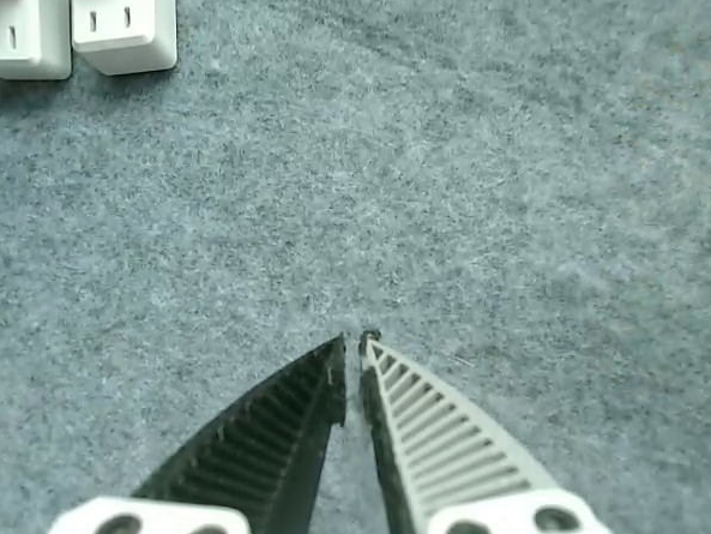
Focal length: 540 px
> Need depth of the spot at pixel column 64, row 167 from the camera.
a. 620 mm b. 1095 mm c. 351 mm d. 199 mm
d
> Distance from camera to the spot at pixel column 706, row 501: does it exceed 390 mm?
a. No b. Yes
a
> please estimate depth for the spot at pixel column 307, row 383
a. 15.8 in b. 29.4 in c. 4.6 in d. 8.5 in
c
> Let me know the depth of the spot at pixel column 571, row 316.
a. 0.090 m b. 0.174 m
b
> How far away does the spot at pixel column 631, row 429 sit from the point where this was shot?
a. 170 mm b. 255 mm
a
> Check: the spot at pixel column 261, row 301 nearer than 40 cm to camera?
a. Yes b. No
a
